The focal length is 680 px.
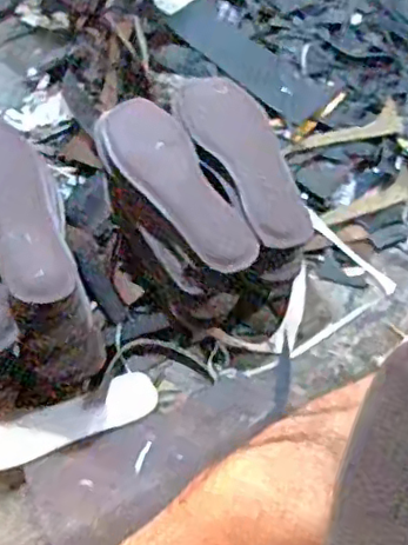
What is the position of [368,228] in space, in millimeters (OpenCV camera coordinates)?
(197, -53, 820)

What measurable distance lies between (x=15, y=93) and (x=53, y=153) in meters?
0.12

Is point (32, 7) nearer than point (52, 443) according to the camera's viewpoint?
No

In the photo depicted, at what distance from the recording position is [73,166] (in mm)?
865

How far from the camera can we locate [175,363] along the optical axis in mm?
721

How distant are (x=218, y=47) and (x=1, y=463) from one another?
0.59 meters

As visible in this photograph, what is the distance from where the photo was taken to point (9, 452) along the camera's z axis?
2.160ft

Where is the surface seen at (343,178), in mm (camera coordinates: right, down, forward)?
(173, -117, 844)

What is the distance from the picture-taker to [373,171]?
2.773 ft

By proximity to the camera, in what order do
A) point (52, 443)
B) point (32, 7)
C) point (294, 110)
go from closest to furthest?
point (52, 443) → point (294, 110) → point (32, 7)

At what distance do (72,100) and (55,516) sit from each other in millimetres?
512

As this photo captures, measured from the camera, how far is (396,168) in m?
0.84

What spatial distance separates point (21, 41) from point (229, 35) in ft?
0.98

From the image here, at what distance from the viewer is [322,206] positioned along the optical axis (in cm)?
83.5

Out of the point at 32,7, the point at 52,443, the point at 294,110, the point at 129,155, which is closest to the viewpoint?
the point at 52,443

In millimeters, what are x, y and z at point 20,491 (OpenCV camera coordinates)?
(-168, 200, 629)

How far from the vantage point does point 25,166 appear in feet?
2.17

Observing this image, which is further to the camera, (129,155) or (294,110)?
(294,110)

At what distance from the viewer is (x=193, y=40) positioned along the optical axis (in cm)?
91.0

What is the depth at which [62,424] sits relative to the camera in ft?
2.20

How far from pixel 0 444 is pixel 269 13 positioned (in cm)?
65.5

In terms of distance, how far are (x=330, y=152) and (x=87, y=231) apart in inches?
12.60
